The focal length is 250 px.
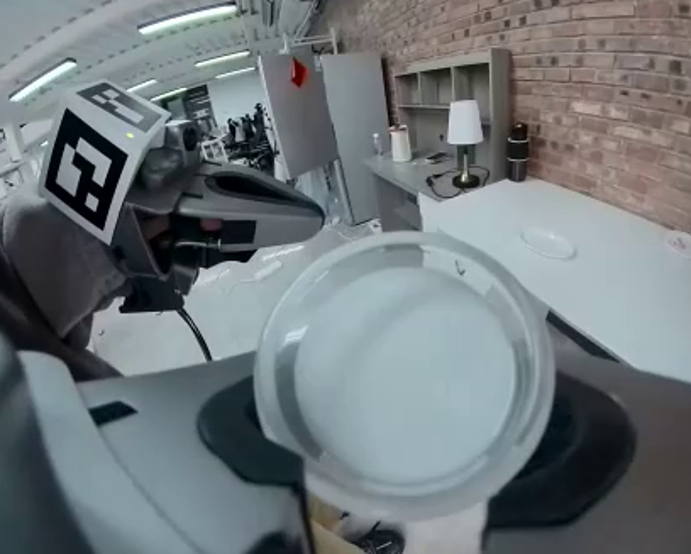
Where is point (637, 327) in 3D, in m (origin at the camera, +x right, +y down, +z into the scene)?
(0.569, 0.146, 0.324)

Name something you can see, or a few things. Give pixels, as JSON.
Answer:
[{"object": "cup", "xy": [407, 365]}]

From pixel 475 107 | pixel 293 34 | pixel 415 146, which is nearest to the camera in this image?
pixel 475 107

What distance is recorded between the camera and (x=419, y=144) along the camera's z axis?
1.614 m

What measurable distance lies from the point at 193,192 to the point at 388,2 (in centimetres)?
218.7

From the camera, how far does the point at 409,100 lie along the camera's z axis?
142.5 centimetres

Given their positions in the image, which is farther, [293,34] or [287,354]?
[293,34]

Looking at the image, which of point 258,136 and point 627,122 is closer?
point 627,122

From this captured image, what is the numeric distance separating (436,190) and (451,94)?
25.78 inches

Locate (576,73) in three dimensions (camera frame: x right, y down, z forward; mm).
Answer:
(782, -685, 476)

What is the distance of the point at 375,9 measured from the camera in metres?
1.387

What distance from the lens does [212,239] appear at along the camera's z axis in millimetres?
183

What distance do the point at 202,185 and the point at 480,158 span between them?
1.388 metres

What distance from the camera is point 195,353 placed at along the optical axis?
157.1cm

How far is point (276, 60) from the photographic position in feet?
4.179

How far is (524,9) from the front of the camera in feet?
1.613

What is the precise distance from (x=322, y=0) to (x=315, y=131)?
2.515 m

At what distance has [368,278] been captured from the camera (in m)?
0.077
